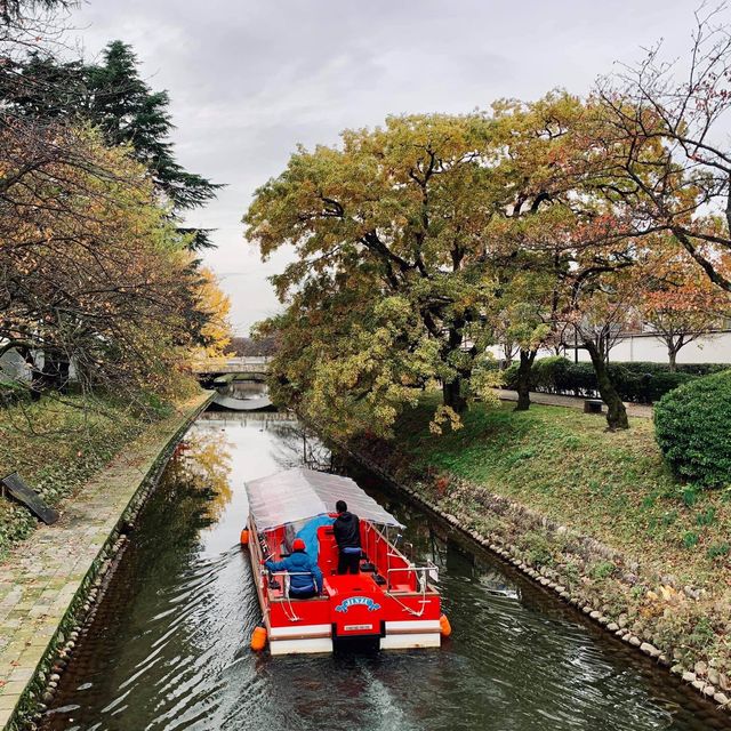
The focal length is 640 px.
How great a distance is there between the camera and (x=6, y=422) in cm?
2016

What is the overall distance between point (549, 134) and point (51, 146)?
1516 centimetres

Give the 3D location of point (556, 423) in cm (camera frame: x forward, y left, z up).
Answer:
(2003, -597, -180)

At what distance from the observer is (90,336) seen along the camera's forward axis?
50.9 feet

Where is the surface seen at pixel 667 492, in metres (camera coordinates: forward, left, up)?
(12.90, -6.08, -2.56)

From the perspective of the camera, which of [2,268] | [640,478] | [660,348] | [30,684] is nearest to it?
[30,684]

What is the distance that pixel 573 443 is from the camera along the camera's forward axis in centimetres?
1753

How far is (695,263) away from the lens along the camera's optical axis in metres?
16.2

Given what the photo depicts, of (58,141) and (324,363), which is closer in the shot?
(58,141)

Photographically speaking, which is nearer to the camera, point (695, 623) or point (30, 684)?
point (30, 684)

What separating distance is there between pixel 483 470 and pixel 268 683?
1142 cm

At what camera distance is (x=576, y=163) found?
49.3 ft

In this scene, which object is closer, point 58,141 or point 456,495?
point 58,141

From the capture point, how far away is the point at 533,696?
9031 mm

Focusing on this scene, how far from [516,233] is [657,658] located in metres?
11.9

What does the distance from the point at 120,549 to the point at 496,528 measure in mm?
9307

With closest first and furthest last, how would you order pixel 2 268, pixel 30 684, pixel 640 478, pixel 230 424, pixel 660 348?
pixel 30 684, pixel 2 268, pixel 640 478, pixel 660 348, pixel 230 424

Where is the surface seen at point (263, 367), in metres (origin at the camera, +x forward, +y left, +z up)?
(68.50, 10.92, -0.18)

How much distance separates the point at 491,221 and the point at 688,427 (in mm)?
9063

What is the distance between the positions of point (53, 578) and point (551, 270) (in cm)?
1487

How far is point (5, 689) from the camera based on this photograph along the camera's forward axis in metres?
7.64

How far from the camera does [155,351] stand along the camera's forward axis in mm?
19109

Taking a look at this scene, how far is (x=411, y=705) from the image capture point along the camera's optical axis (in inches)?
341
